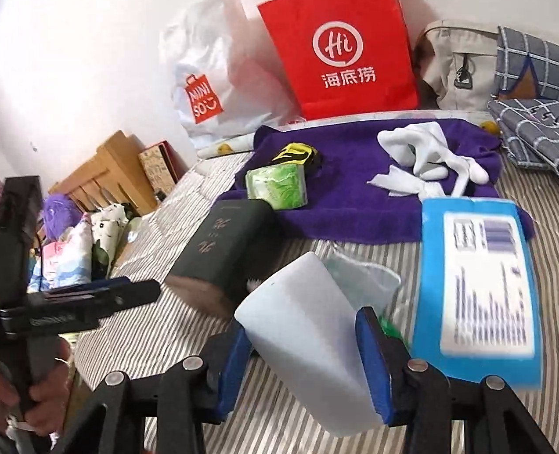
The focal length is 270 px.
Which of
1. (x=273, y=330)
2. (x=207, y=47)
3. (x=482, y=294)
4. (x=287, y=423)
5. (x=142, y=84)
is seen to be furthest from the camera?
(x=142, y=84)

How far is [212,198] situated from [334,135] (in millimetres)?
236

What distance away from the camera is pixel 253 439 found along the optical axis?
174mm

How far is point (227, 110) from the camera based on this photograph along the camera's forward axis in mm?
493

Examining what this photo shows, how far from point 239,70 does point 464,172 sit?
0.42m

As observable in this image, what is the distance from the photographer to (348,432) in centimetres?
10.8

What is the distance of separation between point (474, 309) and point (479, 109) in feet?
1.24

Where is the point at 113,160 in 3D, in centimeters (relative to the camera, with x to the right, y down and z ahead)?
(-62.2, -25.5, 85.5)

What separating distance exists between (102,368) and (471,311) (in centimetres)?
43.5

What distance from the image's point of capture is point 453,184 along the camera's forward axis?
26.6cm

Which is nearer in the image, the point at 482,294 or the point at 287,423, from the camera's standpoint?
the point at 482,294

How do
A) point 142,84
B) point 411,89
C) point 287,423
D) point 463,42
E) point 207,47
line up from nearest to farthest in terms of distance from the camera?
point 287,423
point 463,42
point 411,89
point 207,47
point 142,84

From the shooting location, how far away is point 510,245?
142mm

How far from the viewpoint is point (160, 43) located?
450 millimetres

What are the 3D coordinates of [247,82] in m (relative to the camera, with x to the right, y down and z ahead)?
(-0.067, -0.275, 0.463)

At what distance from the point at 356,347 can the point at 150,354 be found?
0.28 metres

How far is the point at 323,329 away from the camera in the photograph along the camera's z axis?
9.9 cm

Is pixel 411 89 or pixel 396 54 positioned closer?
pixel 396 54

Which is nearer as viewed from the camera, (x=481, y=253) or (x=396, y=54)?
(x=481, y=253)

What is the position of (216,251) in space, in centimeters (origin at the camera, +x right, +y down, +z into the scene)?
(-6.1, 2.3, 25.4)

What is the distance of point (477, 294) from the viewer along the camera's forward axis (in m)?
0.13

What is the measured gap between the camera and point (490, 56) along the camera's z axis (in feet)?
0.86

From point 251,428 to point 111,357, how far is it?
0.24 metres
